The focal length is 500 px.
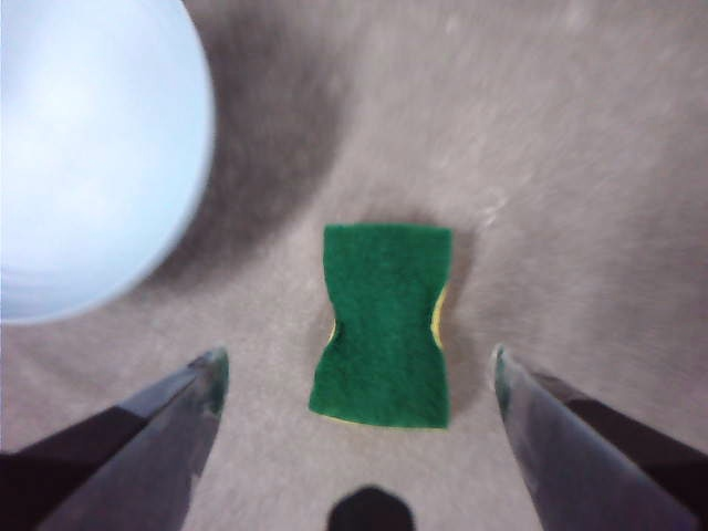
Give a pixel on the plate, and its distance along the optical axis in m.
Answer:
[87, 145], 0.300 m

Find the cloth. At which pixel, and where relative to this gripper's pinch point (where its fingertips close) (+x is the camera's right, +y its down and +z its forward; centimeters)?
(385, 325), offset (1.1, 0.5, 11.2)

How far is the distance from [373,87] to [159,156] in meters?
0.137

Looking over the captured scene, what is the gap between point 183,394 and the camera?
4.03 inches

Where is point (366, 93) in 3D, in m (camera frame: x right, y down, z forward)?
(0.002, -0.108, 0.315)

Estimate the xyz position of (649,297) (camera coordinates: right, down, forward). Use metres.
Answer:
(0.148, 0.017, 0.259)

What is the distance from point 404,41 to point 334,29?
48 mm

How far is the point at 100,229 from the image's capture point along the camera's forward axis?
299 mm

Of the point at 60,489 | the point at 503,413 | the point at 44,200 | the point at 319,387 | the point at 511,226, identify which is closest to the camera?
the point at 60,489

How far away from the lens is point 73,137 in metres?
0.299

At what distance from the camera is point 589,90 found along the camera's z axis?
0.292 m

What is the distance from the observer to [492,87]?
30.2 cm

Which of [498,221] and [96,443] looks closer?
[96,443]

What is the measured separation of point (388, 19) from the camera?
32.6 cm

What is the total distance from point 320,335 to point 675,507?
8.82 inches

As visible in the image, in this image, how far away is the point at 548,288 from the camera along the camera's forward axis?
10.56 inches

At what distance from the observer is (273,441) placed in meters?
0.273

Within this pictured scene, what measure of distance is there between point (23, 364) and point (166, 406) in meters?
0.272

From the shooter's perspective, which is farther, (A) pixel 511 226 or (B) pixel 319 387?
(A) pixel 511 226
